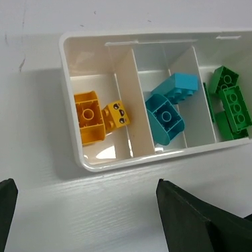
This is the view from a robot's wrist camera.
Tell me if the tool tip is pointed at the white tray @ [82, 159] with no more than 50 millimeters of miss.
No

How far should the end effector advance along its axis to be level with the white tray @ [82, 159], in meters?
0.073

